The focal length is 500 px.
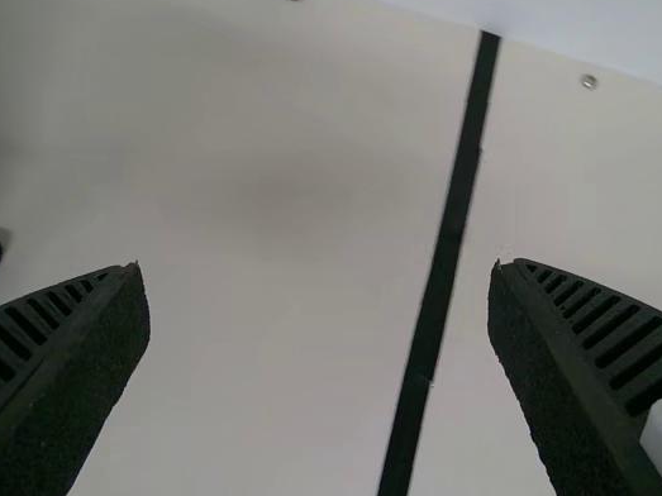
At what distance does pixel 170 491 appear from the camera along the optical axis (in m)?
0.284

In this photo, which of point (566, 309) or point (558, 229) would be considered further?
point (558, 229)

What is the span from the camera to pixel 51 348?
0.278 feet

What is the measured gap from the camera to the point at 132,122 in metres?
0.362

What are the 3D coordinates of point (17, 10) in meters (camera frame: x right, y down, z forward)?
(-0.241, -0.183, 0.388)

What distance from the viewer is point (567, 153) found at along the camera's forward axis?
376mm

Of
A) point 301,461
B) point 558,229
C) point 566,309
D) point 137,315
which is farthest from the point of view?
point 558,229

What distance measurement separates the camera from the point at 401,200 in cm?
35.4

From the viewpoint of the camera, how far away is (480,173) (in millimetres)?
365

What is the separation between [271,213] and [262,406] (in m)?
0.127

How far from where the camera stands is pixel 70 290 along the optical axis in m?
0.102

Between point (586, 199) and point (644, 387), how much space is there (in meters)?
0.334

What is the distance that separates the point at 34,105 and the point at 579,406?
403mm

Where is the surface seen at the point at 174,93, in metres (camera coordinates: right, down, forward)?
(-0.116, -0.115, 0.372)

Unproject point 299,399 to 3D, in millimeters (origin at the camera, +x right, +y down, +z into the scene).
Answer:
(-19, 92, 305)

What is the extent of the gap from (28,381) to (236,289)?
0.817ft

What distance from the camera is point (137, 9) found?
0.396 m

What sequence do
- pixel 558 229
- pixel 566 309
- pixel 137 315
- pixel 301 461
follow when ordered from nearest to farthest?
1. pixel 566 309
2. pixel 137 315
3. pixel 301 461
4. pixel 558 229

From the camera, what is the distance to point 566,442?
0.245 feet

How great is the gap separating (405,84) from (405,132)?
0.044 m

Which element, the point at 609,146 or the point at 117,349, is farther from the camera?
the point at 609,146

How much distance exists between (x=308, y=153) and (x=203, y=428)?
0.641 feet

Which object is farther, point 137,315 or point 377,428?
point 377,428
